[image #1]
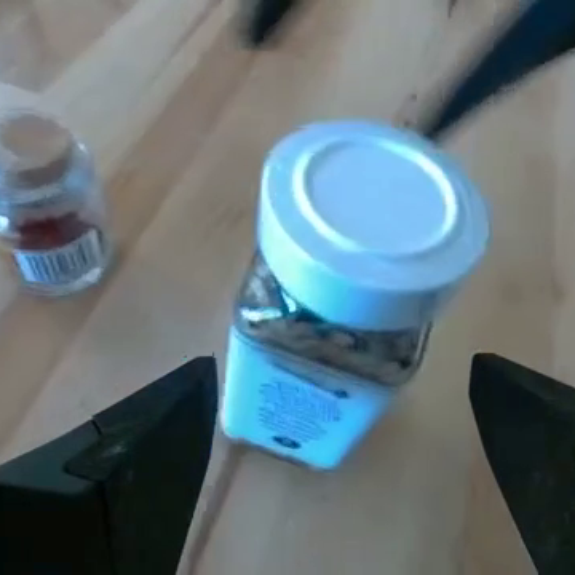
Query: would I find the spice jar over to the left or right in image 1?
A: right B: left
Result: B
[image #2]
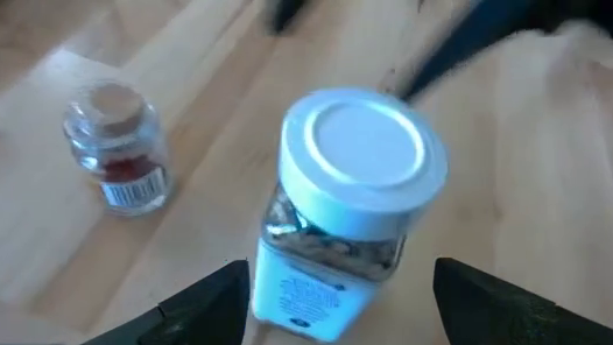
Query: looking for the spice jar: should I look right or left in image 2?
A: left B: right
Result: A
